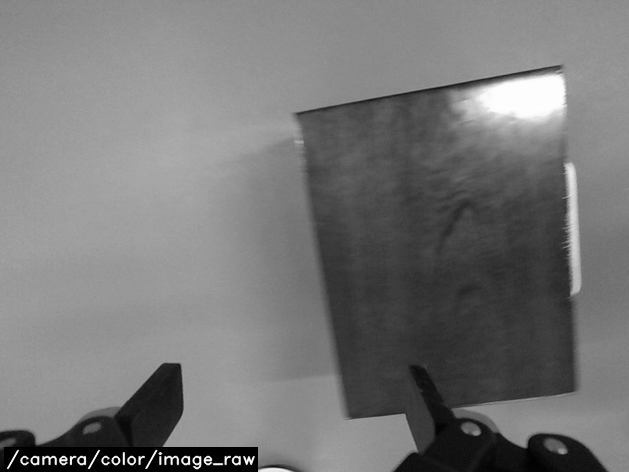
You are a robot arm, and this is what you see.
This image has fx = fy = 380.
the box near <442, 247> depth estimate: 15 inches
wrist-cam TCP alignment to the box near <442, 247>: Right 5 inches, up 1 inch
